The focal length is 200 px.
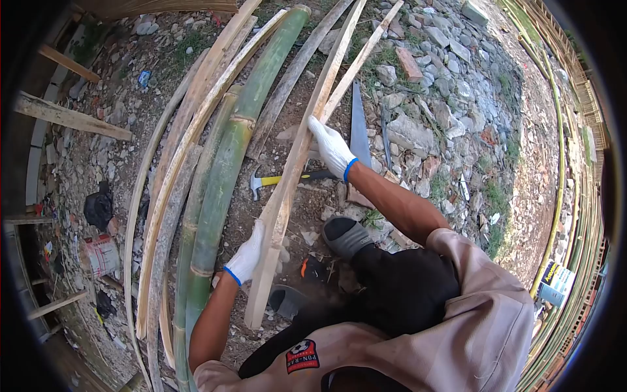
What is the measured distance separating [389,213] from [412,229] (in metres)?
0.059

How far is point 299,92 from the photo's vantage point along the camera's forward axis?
22.57 inches

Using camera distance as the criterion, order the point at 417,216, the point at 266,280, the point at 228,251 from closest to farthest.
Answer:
the point at 417,216 → the point at 266,280 → the point at 228,251

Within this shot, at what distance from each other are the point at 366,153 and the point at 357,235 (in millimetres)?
241

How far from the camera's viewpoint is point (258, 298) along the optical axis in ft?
1.214

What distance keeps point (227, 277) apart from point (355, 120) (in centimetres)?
53.9

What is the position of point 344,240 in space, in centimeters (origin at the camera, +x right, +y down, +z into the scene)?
(9.0, 12.6, 52.6)

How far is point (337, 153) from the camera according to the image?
397mm

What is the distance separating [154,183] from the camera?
50.4 centimetres

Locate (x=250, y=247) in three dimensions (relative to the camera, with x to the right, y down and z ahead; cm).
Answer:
(-12.5, 11.3, 39.4)

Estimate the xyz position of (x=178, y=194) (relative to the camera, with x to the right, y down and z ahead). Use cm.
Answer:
(-39.1, 0.5, 50.0)

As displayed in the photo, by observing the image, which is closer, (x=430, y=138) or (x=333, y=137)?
(x=333, y=137)

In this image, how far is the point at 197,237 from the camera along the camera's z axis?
45.3 cm

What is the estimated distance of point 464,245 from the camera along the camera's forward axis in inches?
8.80

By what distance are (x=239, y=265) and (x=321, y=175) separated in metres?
0.330

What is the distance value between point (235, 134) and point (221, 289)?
35.0 cm

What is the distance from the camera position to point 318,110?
1.450ft

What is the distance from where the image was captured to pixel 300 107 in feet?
1.872

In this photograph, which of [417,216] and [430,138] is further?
[430,138]

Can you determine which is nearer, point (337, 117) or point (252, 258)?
point (252, 258)

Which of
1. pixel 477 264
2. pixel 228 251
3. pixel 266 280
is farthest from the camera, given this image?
pixel 228 251

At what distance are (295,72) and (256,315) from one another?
64.3 cm

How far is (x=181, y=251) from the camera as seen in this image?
0.483 meters
